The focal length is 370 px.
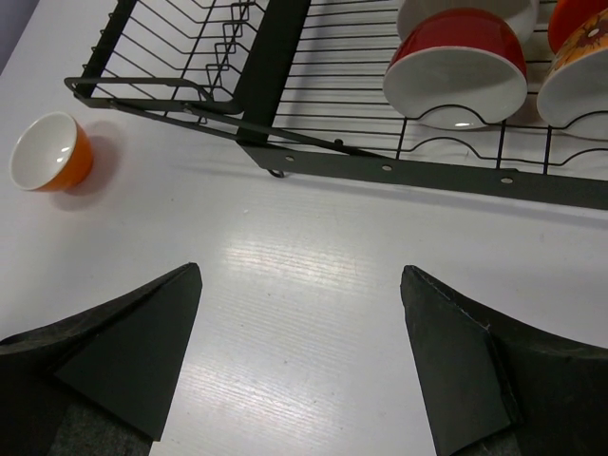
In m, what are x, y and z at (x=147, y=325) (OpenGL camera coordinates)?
(-0.045, -0.027, -0.103)

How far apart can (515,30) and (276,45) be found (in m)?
0.231

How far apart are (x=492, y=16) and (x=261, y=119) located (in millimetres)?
224

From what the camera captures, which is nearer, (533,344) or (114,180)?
(533,344)

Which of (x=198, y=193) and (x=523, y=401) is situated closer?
(x=523, y=401)

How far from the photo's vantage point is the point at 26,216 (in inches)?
21.51

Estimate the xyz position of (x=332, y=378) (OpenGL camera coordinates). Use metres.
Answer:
(0.019, -0.139, -0.341)

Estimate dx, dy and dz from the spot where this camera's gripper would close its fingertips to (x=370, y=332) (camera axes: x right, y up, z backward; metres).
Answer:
(0.060, -0.079, -0.194)

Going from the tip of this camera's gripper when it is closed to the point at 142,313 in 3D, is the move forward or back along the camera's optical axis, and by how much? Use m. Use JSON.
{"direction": "back", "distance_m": 0.050}

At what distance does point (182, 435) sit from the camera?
0.369 metres

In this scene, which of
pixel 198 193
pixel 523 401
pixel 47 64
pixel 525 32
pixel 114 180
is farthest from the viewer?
pixel 47 64

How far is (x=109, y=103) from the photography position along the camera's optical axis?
1.200ft

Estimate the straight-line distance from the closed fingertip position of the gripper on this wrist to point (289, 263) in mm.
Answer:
242

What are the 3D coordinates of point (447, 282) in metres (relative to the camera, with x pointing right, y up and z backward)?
(0.122, -0.050, -0.335)

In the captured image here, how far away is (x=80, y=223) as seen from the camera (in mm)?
505

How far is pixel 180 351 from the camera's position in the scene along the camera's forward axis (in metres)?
0.127

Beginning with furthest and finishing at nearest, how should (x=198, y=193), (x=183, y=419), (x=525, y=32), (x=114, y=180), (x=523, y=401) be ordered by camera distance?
(x=114, y=180) → (x=198, y=193) → (x=183, y=419) → (x=525, y=32) → (x=523, y=401)

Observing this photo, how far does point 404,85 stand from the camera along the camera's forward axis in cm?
33.0

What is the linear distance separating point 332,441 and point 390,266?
0.164m

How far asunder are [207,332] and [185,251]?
101 millimetres

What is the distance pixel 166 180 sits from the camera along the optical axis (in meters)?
0.479

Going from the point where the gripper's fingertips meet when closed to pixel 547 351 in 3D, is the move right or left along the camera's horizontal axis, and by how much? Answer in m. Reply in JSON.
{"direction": "right", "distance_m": 0.047}

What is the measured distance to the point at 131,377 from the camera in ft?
0.308

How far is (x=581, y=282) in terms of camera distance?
30.1cm

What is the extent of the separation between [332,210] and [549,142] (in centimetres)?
20.8

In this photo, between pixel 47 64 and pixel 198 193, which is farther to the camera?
pixel 47 64

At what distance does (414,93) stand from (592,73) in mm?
133
